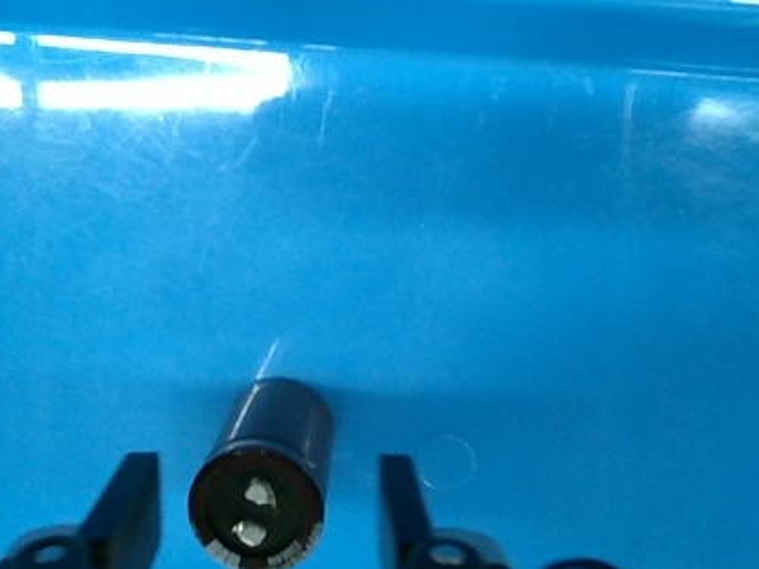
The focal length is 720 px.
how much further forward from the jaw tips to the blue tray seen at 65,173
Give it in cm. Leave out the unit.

3.7

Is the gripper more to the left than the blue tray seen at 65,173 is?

no

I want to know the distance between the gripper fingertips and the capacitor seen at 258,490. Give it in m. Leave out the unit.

0.014

